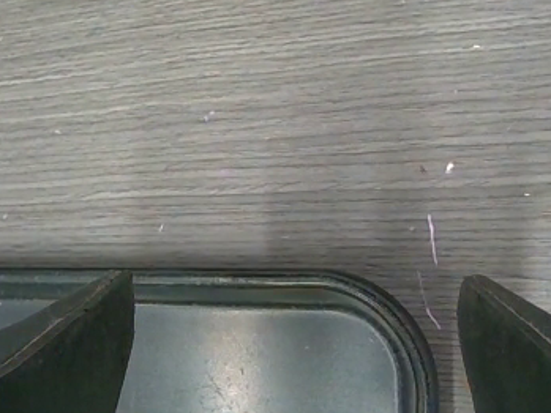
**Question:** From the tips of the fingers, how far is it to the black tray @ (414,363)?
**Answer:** My estimate: 0.069 m.

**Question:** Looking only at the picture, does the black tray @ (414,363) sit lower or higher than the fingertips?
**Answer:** The black tray @ (414,363) is lower in the picture.

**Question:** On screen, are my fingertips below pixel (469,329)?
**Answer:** No.

